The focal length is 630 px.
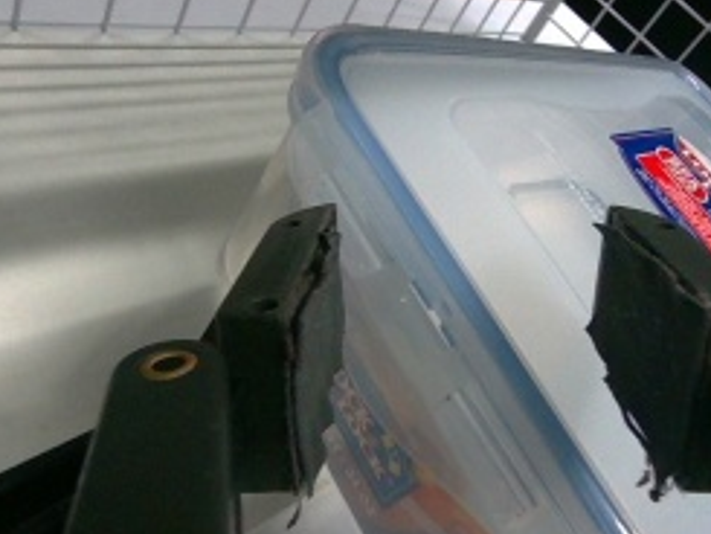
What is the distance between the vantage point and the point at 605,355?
0.309 ft

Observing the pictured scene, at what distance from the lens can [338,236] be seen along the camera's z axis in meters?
0.10

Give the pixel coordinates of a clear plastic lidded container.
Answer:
(523, 181)

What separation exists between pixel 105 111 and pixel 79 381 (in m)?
0.09

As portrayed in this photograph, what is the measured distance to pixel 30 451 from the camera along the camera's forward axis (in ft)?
0.41

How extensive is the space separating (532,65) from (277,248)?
4.45 inches

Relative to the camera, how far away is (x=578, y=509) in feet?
0.25

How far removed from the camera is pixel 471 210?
10.3cm

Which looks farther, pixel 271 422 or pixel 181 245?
pixel 181 245

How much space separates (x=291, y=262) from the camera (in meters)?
0.08

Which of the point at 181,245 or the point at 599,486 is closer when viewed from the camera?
the point at 599,486

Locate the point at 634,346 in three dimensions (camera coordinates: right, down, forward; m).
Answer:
(0.039, 0.011, 0.085)

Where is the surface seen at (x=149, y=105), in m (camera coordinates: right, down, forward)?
(-0.062, -0.049, 0.195)

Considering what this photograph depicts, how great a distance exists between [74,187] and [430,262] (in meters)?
0.11

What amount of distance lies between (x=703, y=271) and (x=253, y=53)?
0.643ft

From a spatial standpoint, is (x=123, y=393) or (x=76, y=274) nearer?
(x=123, y=393)

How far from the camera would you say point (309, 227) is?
92 millimetres

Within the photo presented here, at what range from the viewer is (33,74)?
183mm
